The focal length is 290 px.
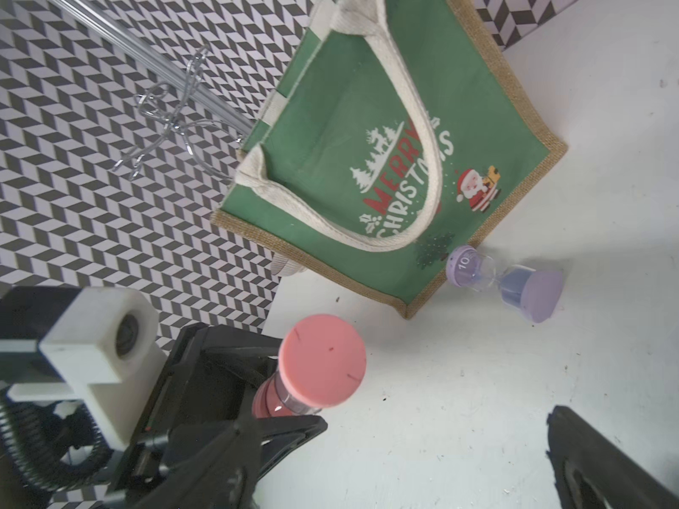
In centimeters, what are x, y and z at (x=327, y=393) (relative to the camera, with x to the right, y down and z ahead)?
(-0.4, 6.1, 13.2)

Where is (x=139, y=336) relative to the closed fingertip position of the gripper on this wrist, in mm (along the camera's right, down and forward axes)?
(-114, -17, 60)

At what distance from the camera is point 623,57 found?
25.9 centimetres

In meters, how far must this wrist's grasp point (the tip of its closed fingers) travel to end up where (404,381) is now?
0.25

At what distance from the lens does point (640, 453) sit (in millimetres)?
146

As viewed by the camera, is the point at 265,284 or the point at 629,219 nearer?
the point at 629,219

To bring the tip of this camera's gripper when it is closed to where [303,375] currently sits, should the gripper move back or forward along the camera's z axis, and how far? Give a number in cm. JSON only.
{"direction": "forward", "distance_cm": 4.3}

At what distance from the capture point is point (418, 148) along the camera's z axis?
9.66 inches

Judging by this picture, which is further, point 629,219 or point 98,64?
point 98,64

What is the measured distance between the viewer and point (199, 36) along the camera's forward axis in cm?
66.2

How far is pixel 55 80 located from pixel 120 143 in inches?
5.27

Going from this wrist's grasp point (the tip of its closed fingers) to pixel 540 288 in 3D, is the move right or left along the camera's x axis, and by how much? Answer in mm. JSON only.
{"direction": "right", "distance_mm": 144}

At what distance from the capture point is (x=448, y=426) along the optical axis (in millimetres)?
253

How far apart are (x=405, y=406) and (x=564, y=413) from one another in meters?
0.26

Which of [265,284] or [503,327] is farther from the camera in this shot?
[265,284]

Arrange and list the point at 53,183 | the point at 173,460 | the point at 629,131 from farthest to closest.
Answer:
1. the point at 53,183
2. the point at 629,131
3. the point at 173,460

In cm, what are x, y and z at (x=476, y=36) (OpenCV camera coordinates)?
(10.9, -16.0, 21.5)

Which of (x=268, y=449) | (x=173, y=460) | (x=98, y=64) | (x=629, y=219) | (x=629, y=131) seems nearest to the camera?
(x=173, y=460)

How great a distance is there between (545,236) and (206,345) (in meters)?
0.30

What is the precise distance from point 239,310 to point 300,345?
0.73 metres

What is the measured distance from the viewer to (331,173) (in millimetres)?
233

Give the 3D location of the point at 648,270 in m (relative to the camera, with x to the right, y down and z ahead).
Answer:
(0.227, 0.011, 0.177)

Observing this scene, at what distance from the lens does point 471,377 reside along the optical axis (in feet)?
0.83

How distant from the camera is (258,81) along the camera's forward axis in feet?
2.30

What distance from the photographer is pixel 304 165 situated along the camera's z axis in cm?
22.5

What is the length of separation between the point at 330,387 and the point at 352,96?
0.18 metres

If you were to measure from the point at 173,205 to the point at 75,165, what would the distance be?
0.17m
